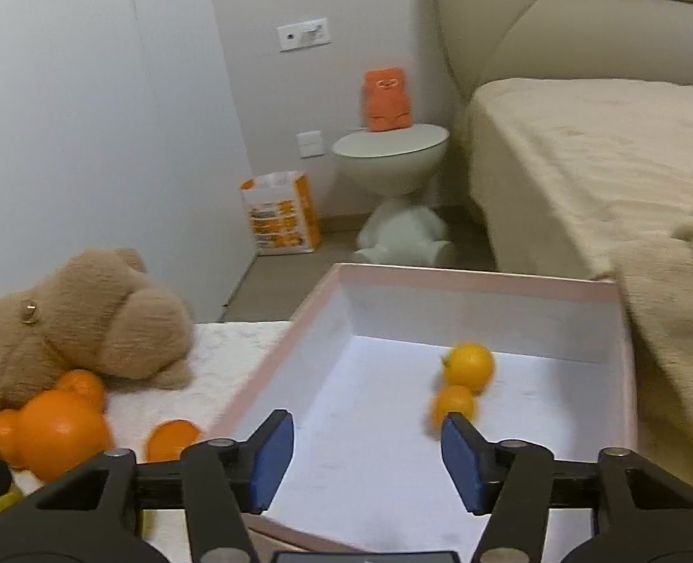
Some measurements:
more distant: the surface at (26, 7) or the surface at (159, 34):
the surface at (159, 34)
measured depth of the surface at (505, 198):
858 millimetres
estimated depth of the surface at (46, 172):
738 millimetres
